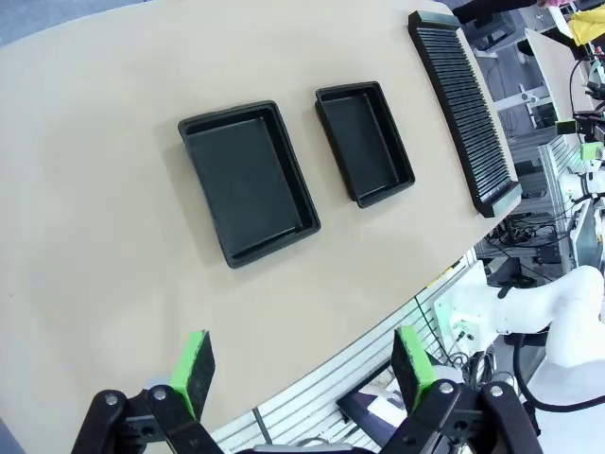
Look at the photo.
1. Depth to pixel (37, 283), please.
approximately 30.6 cm
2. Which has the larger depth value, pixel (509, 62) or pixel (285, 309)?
pixel (509, 62)
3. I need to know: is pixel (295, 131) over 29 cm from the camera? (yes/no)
yes
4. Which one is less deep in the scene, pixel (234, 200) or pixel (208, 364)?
pixel (208, 364)
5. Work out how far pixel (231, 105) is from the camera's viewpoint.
approximately 43.7 cm
